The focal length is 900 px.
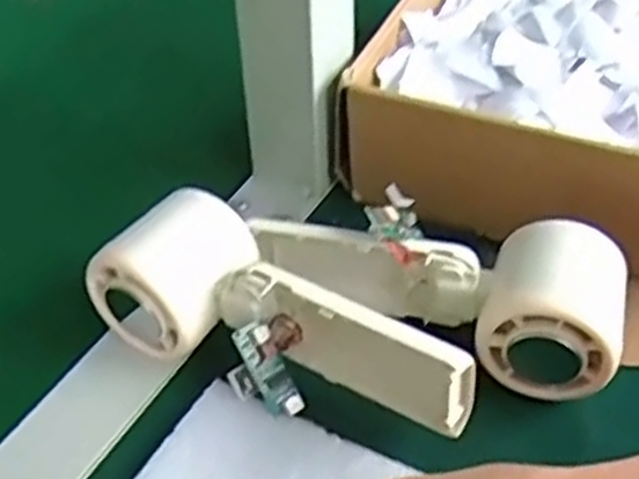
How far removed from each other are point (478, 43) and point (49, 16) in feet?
1.058

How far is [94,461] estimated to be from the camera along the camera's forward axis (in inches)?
13.87

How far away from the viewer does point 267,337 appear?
36.3cm

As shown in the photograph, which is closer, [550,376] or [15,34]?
[550,376]

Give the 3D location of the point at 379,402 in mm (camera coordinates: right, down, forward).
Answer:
(24, 66, 363)

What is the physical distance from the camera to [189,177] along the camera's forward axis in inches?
19.06

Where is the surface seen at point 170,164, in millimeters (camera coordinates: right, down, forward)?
(-82, -41, 499)

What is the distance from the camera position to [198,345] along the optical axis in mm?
373

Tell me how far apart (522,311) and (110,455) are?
0.170m

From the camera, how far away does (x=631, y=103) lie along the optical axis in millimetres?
415

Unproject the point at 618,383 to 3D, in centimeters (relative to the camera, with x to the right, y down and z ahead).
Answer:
(12.8, 6.2, 38.2)

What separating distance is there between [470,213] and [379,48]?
0.096 meters

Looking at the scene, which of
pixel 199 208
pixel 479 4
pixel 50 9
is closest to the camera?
pixel 199 208

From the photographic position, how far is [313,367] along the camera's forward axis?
1.240ft

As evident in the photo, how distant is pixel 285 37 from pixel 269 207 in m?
0.099

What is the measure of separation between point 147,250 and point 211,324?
4.0 cm

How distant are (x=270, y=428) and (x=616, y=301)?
148 millimetres

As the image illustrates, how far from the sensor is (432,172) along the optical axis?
429 millimetres

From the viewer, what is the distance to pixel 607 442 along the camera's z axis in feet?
1.222

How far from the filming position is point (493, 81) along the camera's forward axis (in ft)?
1.440

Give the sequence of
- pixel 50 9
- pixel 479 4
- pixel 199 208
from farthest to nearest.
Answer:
1. pixel 50 9
2. pixel 479 4
3. pixel 199 208

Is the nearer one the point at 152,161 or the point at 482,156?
the point at 482,156
